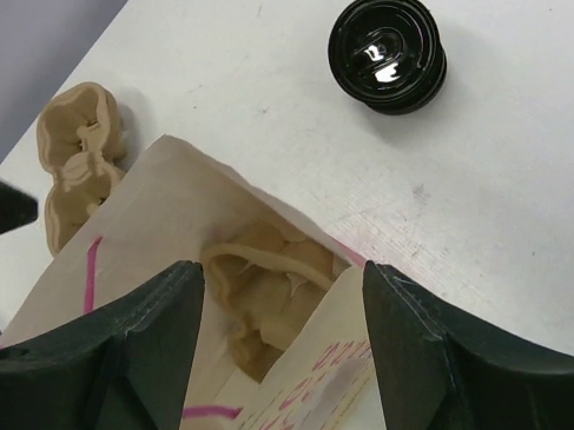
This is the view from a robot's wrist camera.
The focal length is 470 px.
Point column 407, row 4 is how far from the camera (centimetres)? 35.5 centimetres
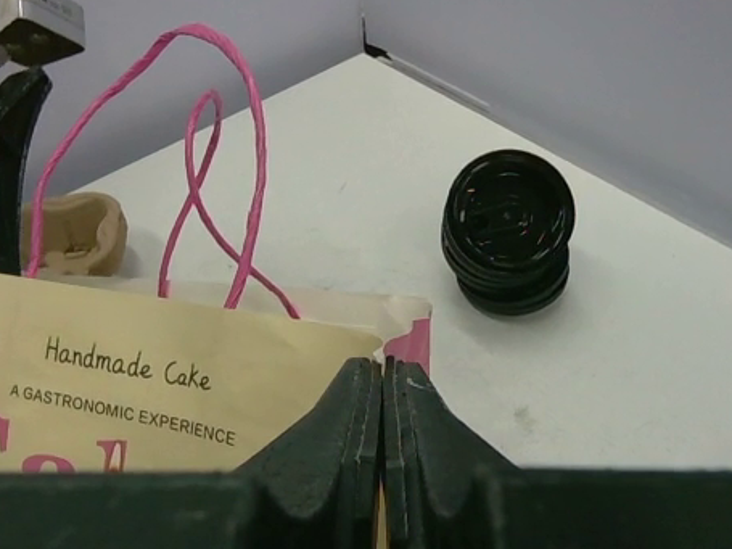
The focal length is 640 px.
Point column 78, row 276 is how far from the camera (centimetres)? 48.2 centimetres
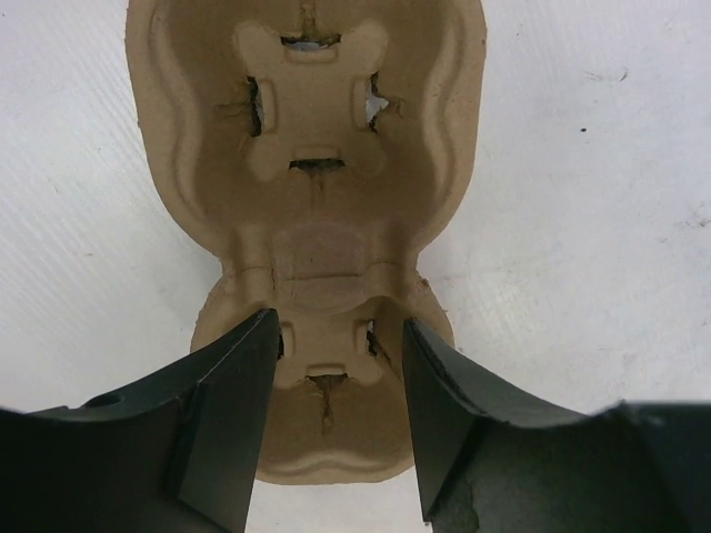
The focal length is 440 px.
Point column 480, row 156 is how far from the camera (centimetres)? 20.9 centimetres
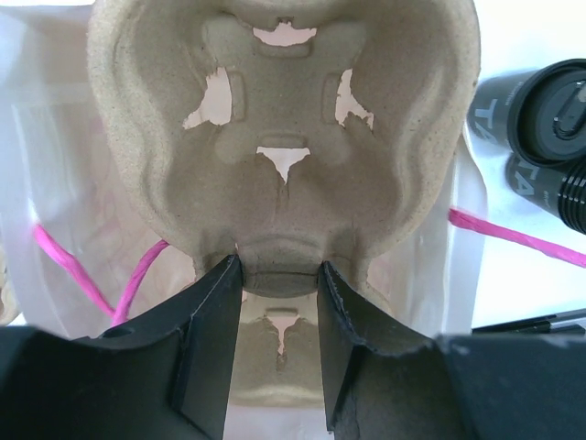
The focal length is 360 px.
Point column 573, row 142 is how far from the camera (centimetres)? 29.9 centimetres
